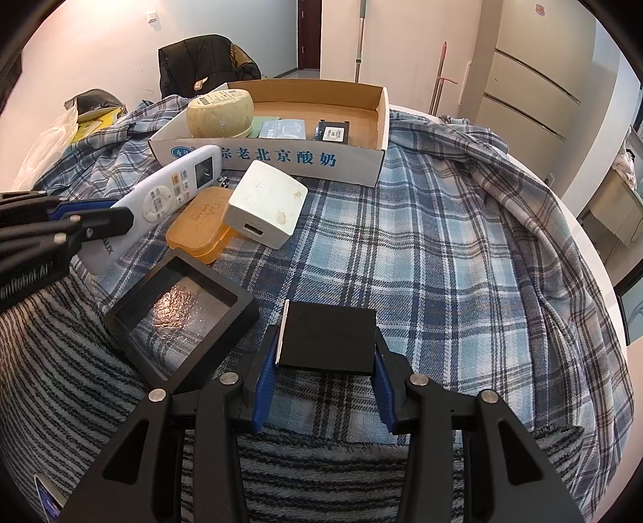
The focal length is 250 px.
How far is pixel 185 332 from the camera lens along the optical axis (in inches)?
4.91

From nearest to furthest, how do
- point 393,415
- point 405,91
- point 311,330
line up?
point 393,415 → point 311,330 → point 405,91

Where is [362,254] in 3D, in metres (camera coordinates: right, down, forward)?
(0.027, -0.009, 0.161)

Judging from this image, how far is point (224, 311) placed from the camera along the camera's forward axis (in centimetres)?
13.3

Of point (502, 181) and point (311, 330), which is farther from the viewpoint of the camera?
point (502, 181)

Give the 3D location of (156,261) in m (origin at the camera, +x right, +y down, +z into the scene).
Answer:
(-0.121, -0.005, 0.153)

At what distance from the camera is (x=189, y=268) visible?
0.133 meters

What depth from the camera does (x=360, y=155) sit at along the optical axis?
17.5 centimetres

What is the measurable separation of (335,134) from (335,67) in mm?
1533

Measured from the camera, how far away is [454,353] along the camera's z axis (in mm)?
122

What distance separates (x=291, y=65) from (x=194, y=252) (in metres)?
4.407

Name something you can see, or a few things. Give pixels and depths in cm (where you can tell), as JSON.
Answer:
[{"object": "flat black box", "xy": [328, 338], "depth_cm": 9.6}, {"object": "open cardboard tray", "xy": [380, 117]}]

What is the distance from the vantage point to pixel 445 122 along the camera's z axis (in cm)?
31.9

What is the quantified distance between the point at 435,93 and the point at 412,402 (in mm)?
1482

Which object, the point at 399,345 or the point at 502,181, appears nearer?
the point at 399,345

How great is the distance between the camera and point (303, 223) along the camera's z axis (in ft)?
0.573

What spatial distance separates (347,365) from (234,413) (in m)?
0.047

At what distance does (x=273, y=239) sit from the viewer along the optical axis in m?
0.152
